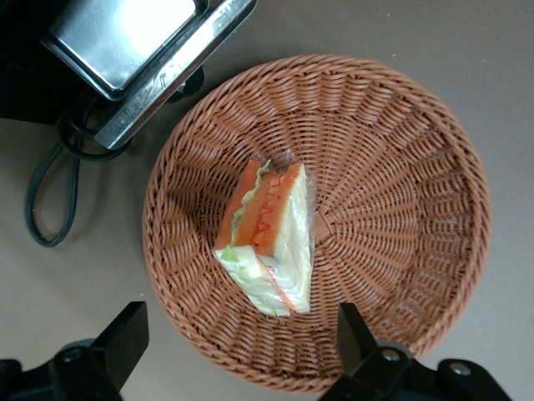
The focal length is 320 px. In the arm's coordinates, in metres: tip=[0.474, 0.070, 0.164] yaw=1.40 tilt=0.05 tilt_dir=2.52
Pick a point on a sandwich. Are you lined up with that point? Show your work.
Sandwich: at (269, 240)
Where the gripper would land: (248, 274)
Offset right in the picture ≈ 0.014 m
Offset up in the picture ≈ 0.026 m
Picture right, in the arm's axes = (cos(yaw), sin(yaw)) = (cos(1.40), sin(1.40)) = (0.170, 0.985)
Picture up, in the arm's axes = (-sin(yaw), cos(yaw)) = (-0.985, 0.170)
Move = offset right * picture right + offset up * picture up = 0.014 * (0.170, 0.985) + 0.026 * (-0.985, 0.170) = (-0.023, 0.018) m
Goal = tip + move = (0.474, 0.070) + (-0.023, 0.018) = (0.451, 0.088) m
Distance to move = sqrt((-0.023)^2 + 0.018^2) = 0.029 m
Lined up (within 0.02 m)? 0.029 >= 0.02, so no
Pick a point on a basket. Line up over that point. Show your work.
Basket: at (401, 168)
Where the gripper would land: (248, 274)
Offset right in the picture ≈ 0.143 m
Offset up in the picture ≈ 0.066 m
Picture right, in the arm's axes = (cos(yaw), sin(yaw)) = (cos(1.40), sin(1.40)) = (0.170, 0.985)
Picture up, in the arm's axes = (-sin(yaw), cos(yaw)) = (-0.985, 0.170)
Move = offset right * picture right + offset up * picture up = 0.143 * (0.170, 0.985) + 0.066 * (-0.985, 0.170) = (-0.041, 0.152) m
Goal = tip + move = (0.474, 0.070) + (-0.041, 0.152) = (0.433, 0.222) m
Distance to move = sqrt((-0.041)^2 + 0.152^2) = 0.157 m
Lined up before moving (within 0.02 m)? 0.157 >= 0.02, so no
